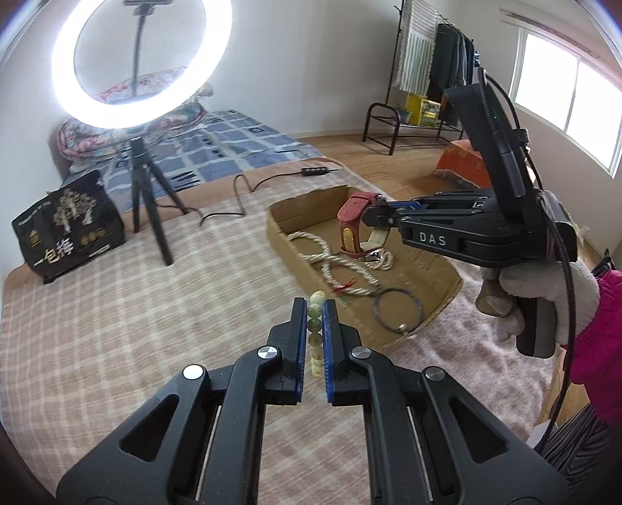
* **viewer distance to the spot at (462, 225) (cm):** 11.2
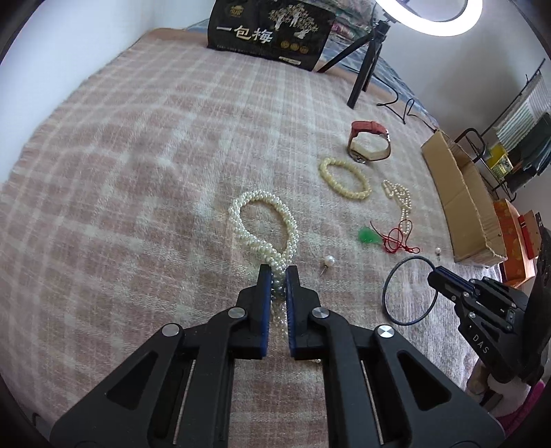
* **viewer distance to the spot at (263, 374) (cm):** 11.8
